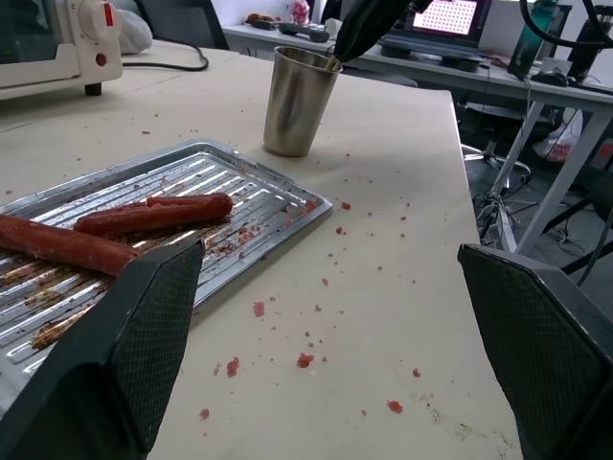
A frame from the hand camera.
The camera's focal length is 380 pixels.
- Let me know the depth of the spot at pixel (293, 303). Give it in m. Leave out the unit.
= 0.203
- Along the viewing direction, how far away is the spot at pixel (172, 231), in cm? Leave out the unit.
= 23.6
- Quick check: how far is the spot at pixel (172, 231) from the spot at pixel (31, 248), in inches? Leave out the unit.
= 2.9
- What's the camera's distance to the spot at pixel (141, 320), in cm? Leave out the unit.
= 6.5
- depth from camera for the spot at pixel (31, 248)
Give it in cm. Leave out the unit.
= 19.3
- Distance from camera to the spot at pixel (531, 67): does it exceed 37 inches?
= Yes
